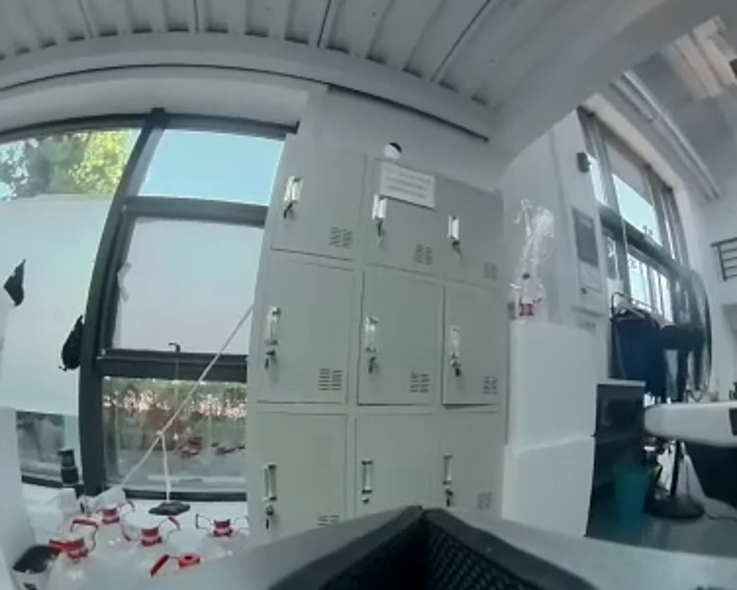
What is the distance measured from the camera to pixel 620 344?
1.84 meters

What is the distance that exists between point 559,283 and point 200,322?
220.1 cm

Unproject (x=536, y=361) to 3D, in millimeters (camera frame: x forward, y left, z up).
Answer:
(1019, -651, -242)

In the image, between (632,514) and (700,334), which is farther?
(700,334)

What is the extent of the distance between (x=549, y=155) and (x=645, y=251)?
92.85 inches

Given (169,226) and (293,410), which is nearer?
(293,410)

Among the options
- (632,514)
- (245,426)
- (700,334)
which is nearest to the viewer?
(245,426)

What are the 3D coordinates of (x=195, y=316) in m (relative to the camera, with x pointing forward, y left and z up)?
(1.497, 0.904, -0.081)

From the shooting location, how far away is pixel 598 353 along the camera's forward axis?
1.80 meters

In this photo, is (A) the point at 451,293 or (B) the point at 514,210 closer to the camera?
(A) the point at 451,293

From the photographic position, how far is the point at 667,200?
3.91m

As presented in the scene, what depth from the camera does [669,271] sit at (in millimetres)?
3251

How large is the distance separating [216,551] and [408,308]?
106.9 cm

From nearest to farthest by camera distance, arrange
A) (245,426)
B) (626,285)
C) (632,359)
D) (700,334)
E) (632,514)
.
(245,426) → (632,514) → (700,334) → (632,359) → (626,285)

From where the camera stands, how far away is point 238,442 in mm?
1386

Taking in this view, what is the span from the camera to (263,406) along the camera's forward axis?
790 millimetres

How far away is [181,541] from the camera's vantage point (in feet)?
2.41

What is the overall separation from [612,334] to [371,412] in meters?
2.21

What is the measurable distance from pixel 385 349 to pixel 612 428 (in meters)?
1.42

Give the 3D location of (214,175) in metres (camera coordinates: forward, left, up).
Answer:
(1.773, 0.933, 0.744)

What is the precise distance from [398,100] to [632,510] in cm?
278.0

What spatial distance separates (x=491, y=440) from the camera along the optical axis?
0.94 meters

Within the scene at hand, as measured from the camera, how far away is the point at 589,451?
0.96 m
